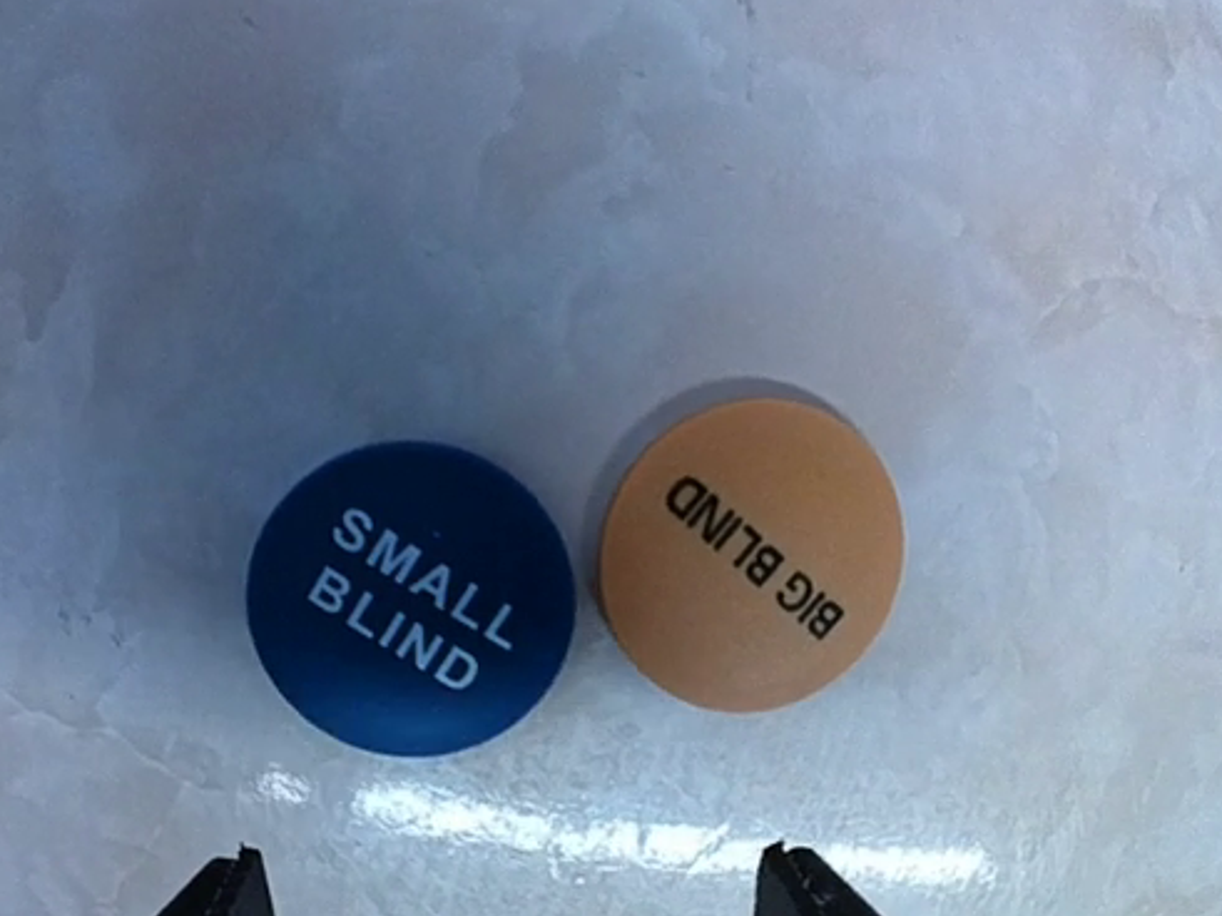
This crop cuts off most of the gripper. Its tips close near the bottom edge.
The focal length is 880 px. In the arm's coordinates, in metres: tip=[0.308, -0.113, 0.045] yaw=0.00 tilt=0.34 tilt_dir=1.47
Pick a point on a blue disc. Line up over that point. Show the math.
Blue disc: pixel (411, 588)
Going straight down, the gripper lands at: (499, 758)
Error right in the picture ≈ -0.012 m
Error up in the picture ≈ 0.030 m
Picture right, in the arm's axes = (cos(yaw), sin(yaw)) = (cos(0.00), sin(0.00)) = (1.000, 0.000)
Picture up, in the arm's axes = (-sin(yaw), cos(yaw)) = (0.000, 1.000)
Move = error right × picture right + error up × picture up = -0.012 × (1.000, 0.000) + 0.030 × (0.000, 1.000) = (-0.012, 0.030) m
New position = tip + move = (0.308, -0.113) + (-0.012, 0.030) = (0.296, -0.083) m
Distance to move = √((-0.012)² + 0.030²) = 0.032 m
Lined up before the move (within 0.02 m)? 0.032 ≥ 0.02, so no
